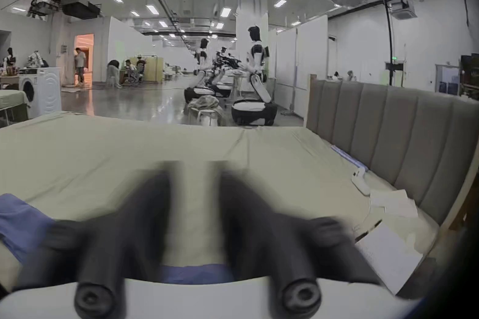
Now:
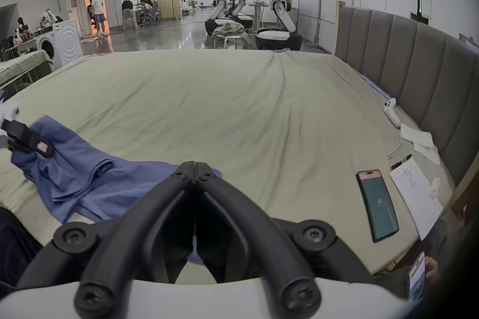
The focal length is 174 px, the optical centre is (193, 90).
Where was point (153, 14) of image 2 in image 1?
[137, 75]
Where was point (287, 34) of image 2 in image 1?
[263, 105]
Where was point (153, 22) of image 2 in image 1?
[135, 84]
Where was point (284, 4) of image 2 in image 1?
[261, 76]
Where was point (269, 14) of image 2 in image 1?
[247, 84]
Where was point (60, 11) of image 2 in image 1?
[49, 54]
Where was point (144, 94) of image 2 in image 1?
[109, 168]
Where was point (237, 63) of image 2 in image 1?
[205, 143]
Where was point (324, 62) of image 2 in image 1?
[294, 137]
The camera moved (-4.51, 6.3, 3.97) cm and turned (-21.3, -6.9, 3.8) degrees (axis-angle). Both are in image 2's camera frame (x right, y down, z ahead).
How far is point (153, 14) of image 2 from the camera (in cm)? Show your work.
In image 1: (137, 75)
Lens distortion: too large to triangulate
Estimated depth ≈ 676.1 cm
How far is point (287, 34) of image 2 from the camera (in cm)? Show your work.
In image 1: (263, 105)
Lens distortion: too large to triangulate
Estimated depth ≈ 222.9 cm
